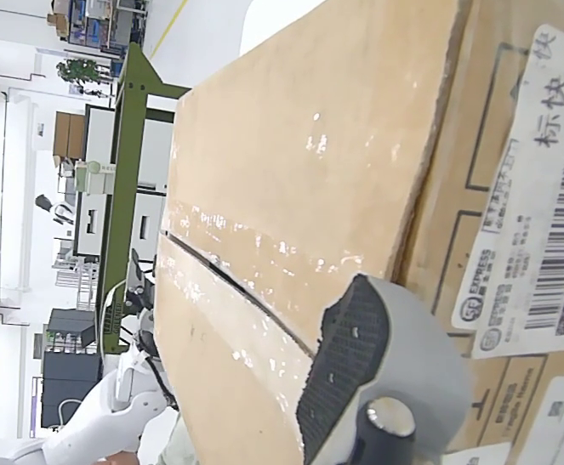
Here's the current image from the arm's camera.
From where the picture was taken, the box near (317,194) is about 14 centimeters away.
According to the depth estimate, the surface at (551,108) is 12 centimeters from the camera.
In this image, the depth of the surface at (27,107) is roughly 551 centimeters.
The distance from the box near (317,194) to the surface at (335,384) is 7 centimeters.
